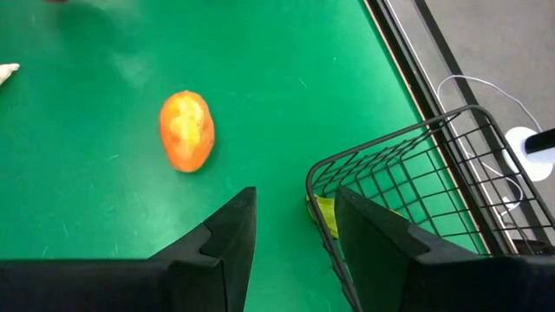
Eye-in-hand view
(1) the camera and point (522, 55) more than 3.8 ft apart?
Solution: Yes.
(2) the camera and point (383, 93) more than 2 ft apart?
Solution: No.
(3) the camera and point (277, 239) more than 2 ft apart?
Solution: No.
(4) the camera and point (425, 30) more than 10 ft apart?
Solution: No.
